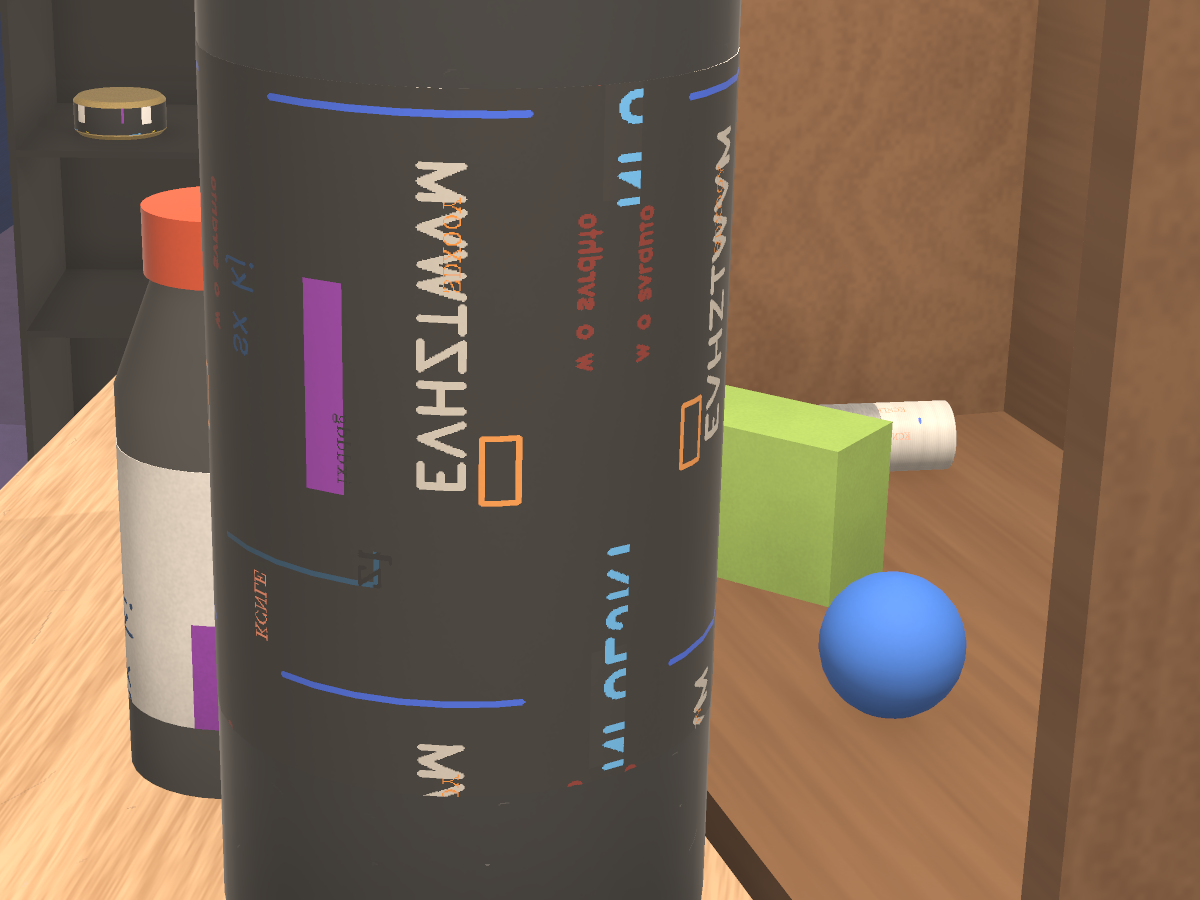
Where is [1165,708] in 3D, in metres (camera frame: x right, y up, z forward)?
(0.075, -0.034, 0.307)

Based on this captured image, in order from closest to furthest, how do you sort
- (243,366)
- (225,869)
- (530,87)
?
(530,87) → (243,366) → (225,869)

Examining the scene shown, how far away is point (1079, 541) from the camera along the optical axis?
0.980 feet

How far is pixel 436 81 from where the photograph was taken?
0.338 meters

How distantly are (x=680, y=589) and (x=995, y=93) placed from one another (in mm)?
292

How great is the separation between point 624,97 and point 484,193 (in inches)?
1.00

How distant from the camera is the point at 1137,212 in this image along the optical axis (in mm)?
281

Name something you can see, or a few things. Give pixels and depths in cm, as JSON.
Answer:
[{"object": "ball", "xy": [892, 645], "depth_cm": 46.0}]

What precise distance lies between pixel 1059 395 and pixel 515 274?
0.320 m

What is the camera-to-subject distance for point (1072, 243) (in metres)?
0.623

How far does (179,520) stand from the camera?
1.441ft

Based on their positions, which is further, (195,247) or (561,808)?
(195,247)

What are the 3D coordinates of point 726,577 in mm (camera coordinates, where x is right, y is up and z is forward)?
(30, -30, 544)

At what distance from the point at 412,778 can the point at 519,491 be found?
0.052 metres

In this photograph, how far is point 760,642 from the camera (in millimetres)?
511

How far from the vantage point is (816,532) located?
0.527 metres

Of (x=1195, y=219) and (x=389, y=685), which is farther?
(x=389, y=685)

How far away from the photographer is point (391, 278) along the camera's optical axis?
34.9 centimetres
